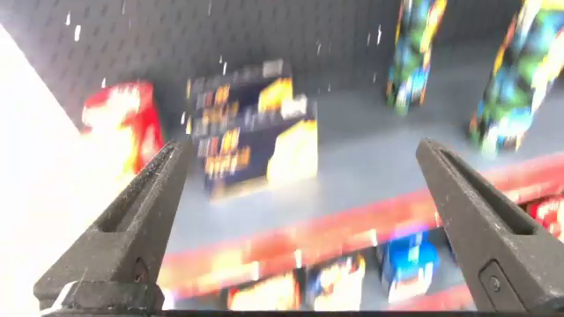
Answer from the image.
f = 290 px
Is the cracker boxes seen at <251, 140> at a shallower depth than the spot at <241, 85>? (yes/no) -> Yes
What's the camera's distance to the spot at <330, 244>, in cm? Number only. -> 33.5
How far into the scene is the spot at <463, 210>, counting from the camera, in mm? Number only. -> 94
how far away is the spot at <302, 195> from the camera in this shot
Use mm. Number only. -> 378
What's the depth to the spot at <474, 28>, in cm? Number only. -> 53.8
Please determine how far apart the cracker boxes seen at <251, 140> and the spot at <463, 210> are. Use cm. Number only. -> 27.2
